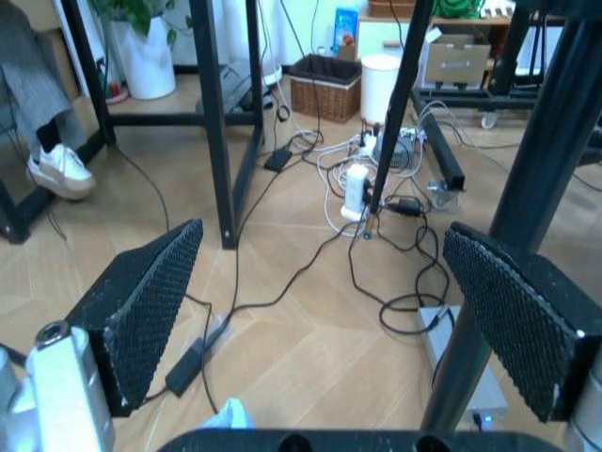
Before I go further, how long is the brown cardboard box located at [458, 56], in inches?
Estimated 13.9 in.
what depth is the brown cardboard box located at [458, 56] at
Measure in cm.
192.1 cm.
